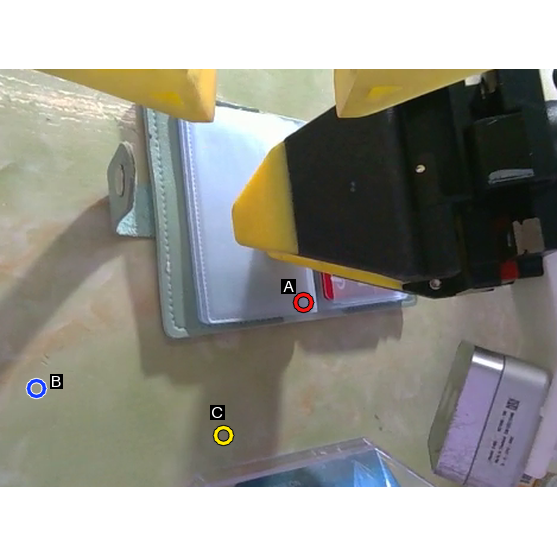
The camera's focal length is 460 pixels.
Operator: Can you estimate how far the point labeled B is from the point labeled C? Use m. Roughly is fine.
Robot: 0.08 m.
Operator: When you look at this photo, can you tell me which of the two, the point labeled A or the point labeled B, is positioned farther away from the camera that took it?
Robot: The point labeled A.
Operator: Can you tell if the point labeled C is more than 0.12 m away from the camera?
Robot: Yes.
